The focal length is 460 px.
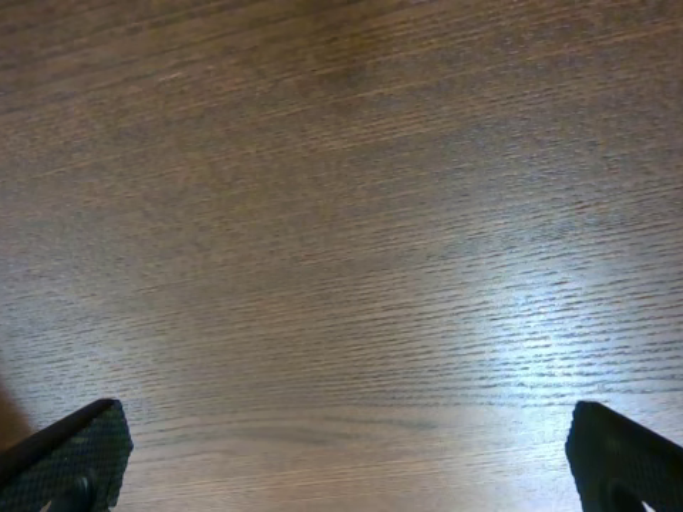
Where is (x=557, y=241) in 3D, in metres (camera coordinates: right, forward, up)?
(0.078, 0.167, 0.005)

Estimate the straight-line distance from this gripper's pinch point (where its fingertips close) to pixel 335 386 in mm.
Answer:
109

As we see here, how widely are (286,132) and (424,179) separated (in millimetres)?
49

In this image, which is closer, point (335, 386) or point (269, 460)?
point (335, 386)

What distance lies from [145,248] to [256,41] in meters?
0.09

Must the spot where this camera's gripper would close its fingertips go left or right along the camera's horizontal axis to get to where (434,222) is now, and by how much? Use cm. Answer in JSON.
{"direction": "right", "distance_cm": 3.3}

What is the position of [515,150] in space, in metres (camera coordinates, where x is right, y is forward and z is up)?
(0.058, 0.153, 0.035)

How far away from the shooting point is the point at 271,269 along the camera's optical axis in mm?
177

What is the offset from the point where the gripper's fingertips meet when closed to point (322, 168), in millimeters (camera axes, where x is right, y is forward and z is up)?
(-7, 64, 64)

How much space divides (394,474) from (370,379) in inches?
2.43

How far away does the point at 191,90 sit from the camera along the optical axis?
0.15 metres

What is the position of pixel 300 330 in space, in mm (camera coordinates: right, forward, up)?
(-17, 190, -31)

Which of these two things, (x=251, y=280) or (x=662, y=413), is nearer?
(x=251, y=280)

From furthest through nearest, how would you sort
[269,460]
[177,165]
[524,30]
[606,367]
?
[269,460] → [606,367] → [177,165] → [524,30]

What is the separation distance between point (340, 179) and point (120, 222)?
0.08 meters

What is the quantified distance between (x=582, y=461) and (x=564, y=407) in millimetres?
127

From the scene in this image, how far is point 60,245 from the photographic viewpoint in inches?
6.96

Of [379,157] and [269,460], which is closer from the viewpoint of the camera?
[379,157]

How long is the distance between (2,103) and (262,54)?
0.297ft

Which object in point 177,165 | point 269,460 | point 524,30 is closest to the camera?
point 524,30

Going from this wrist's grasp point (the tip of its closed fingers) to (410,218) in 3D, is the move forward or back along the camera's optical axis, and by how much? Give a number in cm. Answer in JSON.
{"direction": "forward", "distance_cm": 7.0}

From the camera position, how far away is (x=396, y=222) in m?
0.17

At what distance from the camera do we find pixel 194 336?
193 millimetres

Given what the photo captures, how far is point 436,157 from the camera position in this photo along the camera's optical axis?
155 millimetres

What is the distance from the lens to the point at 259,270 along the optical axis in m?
0.18

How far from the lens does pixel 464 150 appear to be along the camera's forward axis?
0.503 ft

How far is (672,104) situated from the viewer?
144 mm
